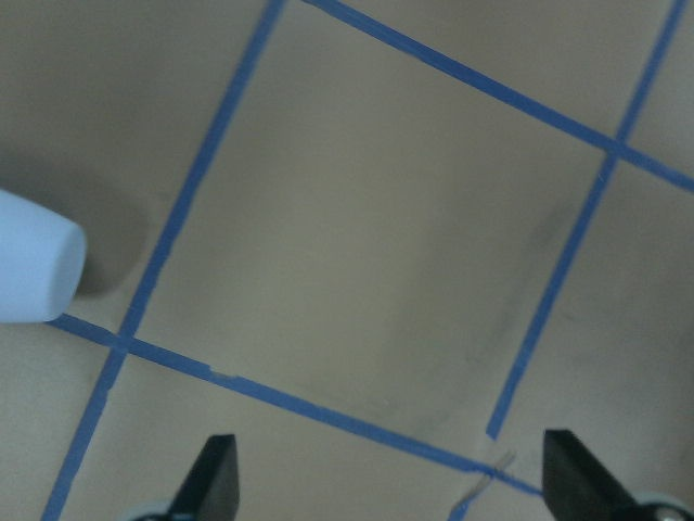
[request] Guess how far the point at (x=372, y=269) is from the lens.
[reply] The depth is 320 millimeters.
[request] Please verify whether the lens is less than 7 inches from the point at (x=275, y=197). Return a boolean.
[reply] false
